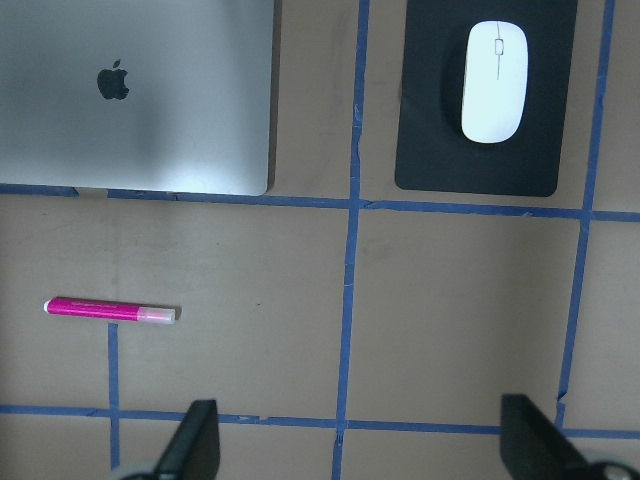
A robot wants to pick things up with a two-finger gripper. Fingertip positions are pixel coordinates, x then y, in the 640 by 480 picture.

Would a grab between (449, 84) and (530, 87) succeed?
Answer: Yes

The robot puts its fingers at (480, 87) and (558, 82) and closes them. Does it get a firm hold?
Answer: No

